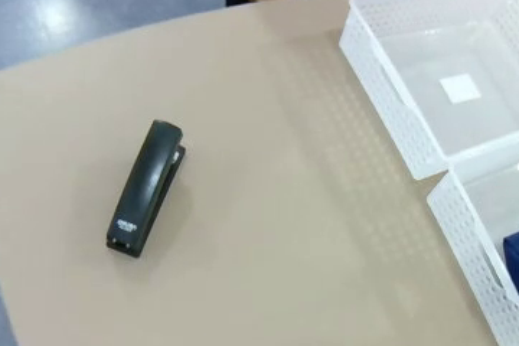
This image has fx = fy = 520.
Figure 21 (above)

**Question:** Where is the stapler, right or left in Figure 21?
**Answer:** left

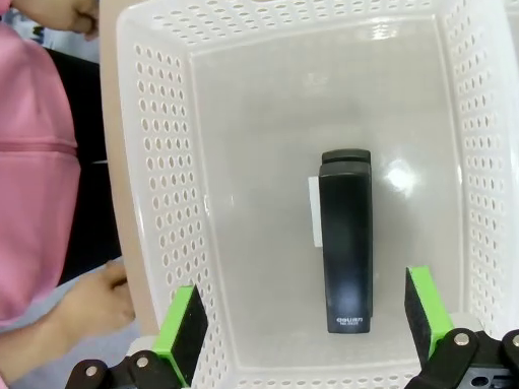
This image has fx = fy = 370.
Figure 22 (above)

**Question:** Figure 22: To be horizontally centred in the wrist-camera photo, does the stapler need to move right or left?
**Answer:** left

